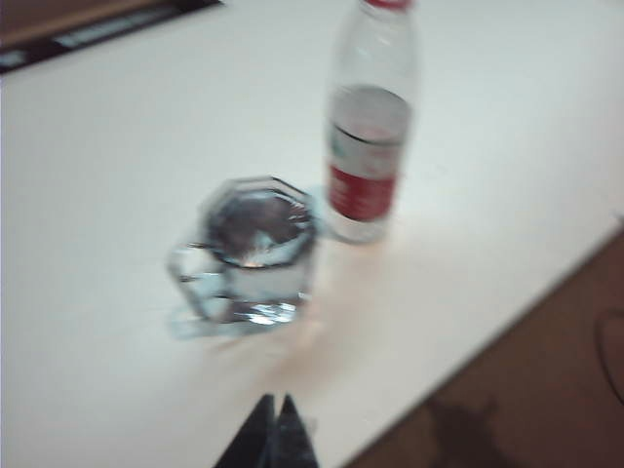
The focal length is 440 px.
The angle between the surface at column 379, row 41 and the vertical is 6°.
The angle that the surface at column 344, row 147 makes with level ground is 89°.
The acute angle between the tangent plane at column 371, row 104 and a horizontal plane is 72°.
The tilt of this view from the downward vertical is 36°.
